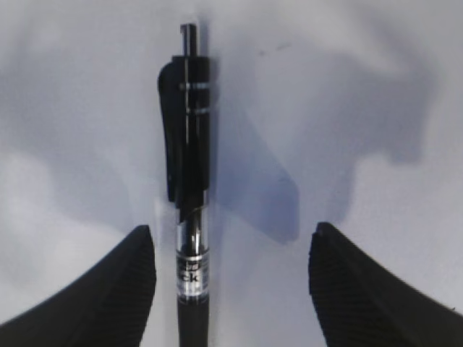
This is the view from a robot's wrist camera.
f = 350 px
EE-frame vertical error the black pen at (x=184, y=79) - 5.1 centimeters up
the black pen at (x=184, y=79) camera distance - 10.6 centimeters
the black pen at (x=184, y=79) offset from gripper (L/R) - 1.3 centimeters left
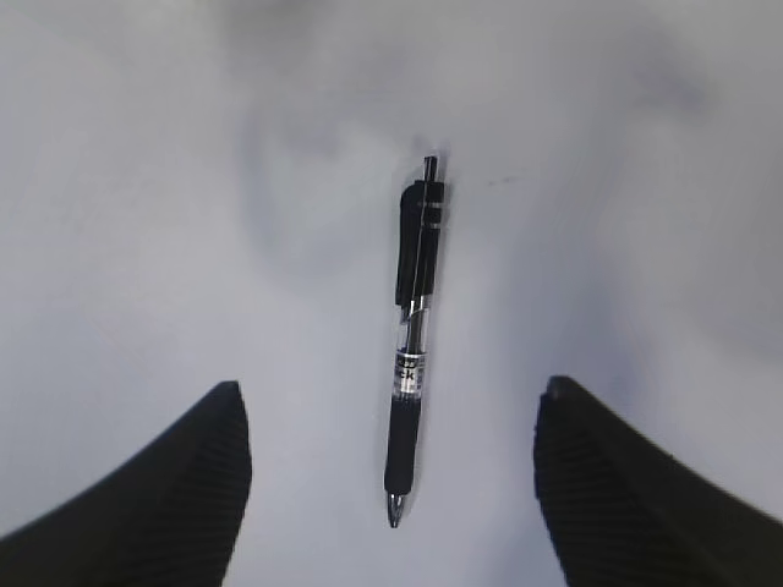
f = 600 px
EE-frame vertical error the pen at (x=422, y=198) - 0.6 centimeters up
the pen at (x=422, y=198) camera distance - 22.1 centimeters
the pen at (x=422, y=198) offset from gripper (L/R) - 1.5 centimeters right
